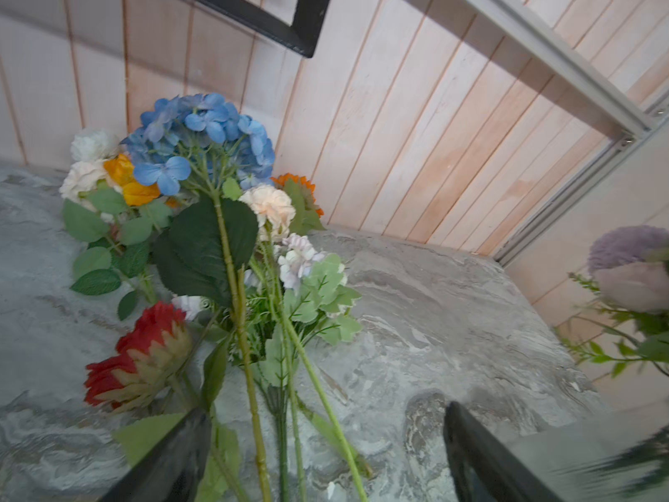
distance camera to the spot at pixel x=189, y=262: 29 centimeters
the spot at pixel x=441, y=293 to the spot at pixel x=28, y=280 straight line: 59 centimeters
can see the counter: yes
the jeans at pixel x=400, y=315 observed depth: not in frame
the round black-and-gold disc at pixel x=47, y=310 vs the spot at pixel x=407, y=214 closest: no round black-and-gold disc in view
